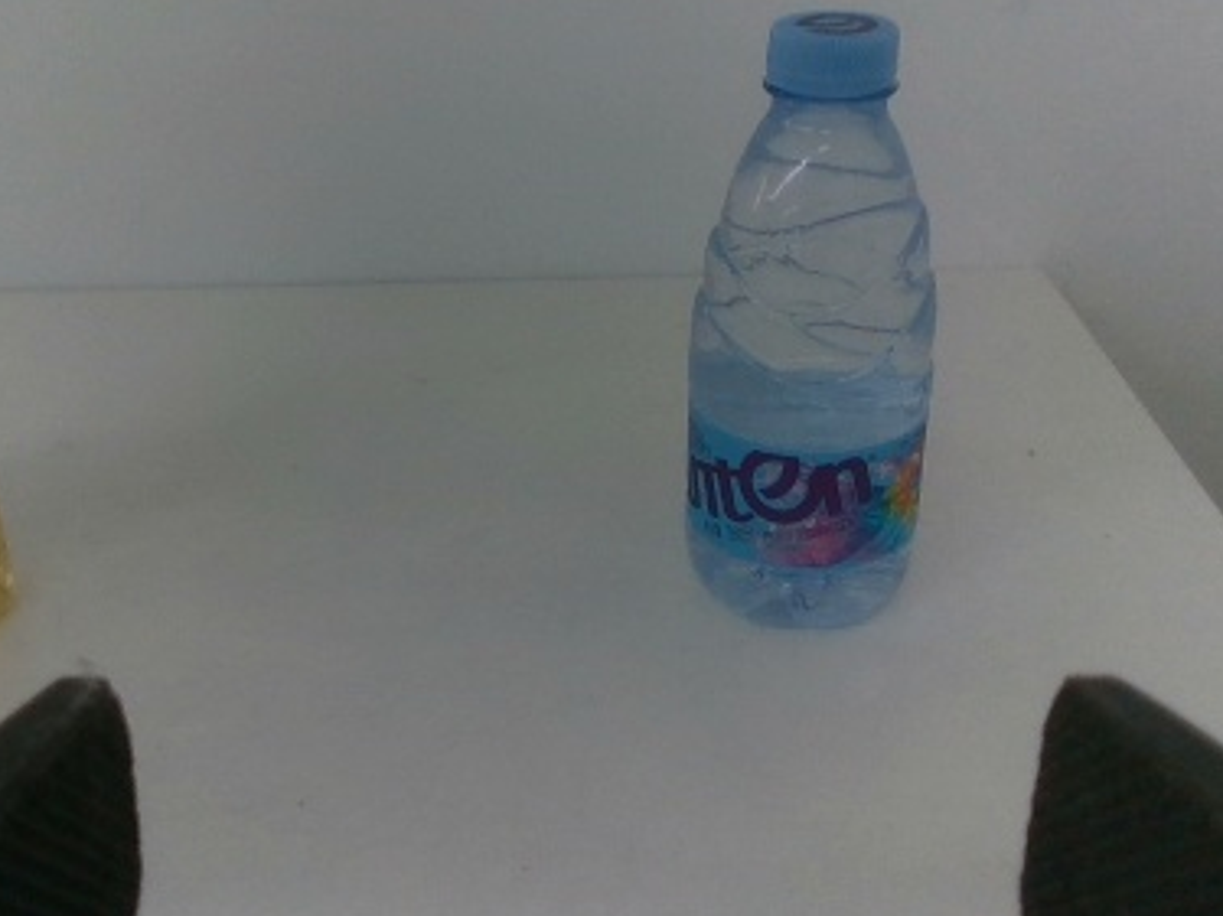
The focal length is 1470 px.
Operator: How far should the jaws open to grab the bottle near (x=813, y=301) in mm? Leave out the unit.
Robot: 60
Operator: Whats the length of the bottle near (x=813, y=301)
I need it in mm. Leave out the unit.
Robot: 164
